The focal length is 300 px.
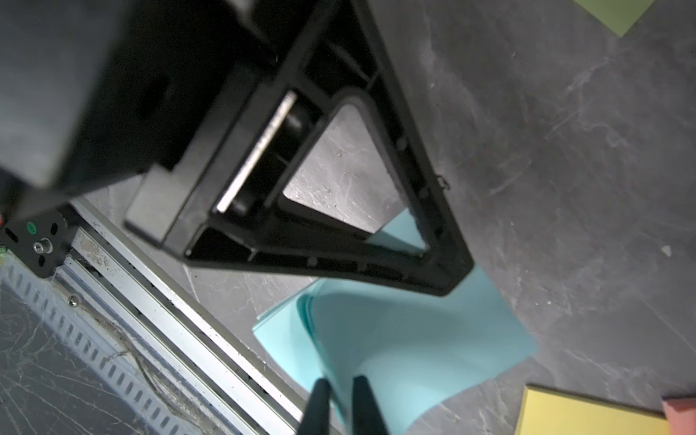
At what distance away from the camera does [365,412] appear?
2.96 inches

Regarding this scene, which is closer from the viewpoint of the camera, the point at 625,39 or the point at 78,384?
the point at 625,39

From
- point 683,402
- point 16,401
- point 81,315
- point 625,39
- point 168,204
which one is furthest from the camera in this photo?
point 16,401

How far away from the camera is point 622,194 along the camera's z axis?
0.533 ft

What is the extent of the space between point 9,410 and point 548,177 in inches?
21.87

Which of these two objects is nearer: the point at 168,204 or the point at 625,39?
the point at 168,204

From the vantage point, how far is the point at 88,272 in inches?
9.98

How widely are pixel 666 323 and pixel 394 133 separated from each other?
0.672 feet

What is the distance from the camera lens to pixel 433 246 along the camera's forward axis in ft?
0.29

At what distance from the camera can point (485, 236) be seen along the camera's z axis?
0.18m

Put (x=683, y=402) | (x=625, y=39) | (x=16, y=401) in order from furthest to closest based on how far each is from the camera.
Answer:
(x=16, y=401)
(x=683, y=402)
(x=625, y=39)

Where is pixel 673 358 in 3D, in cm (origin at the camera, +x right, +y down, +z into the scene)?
(18.2, 7.5, 17.2)

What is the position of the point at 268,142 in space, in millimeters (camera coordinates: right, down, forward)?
(-17, -15, 64)

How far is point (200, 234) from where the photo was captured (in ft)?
0.20

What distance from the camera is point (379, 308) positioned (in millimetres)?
99

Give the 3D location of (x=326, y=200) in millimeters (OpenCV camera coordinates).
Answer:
(-14, -10, 195)

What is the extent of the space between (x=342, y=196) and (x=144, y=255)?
0.17 meters

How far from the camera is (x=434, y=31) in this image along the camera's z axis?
166 mm

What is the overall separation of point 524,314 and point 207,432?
0.896ft

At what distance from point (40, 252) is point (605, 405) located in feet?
1.39

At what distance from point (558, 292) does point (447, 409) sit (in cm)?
10.2

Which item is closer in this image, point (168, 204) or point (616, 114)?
point (168, 204)

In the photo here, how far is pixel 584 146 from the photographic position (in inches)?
6.37
